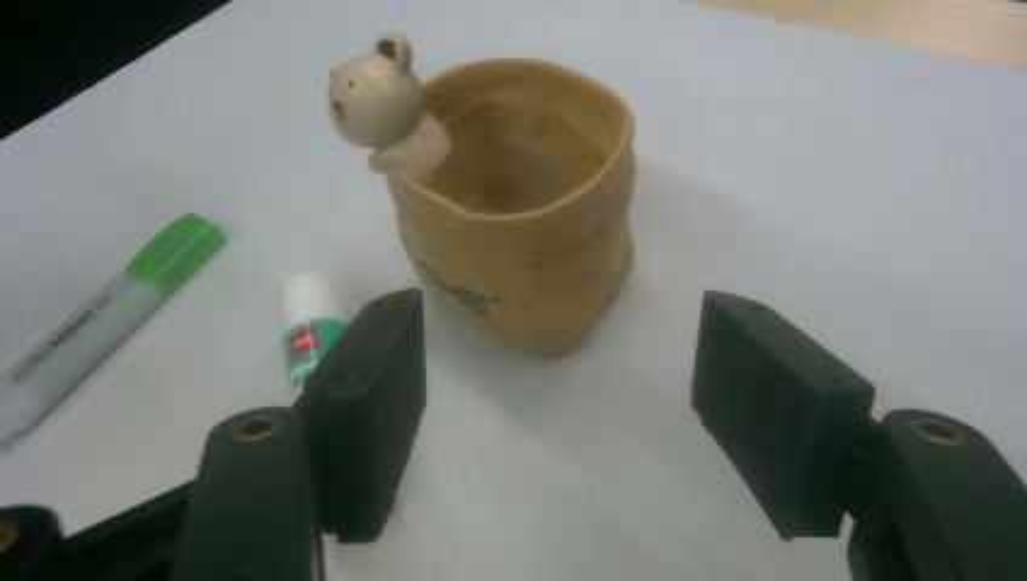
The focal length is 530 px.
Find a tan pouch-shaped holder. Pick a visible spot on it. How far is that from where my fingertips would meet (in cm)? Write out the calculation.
Where the fingertips would meet: pixel (554, 321), depth ~ 11.2 cm
Tan pouch-shaped holder: pixel (514, 236), depth ~ 14.0 cm
Ahead = object depth - fingertip depth = 14.0 - 11.2 = 2.8 cm
Right of the fingertips ~ -0.8 cm
Down from the fingertips ~ -2.1 cm
Total distance = sqrt(ahead**2 + right**2 + down**2) = sqrt(2.8**2 + (-0.8)**2 + (-2.1)**2) = 3.6 cm
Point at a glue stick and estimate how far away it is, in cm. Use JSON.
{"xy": [311, 308], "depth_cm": 19.8}
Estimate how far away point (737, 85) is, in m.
0.266
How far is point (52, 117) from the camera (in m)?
0.368
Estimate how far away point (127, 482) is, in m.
0.196
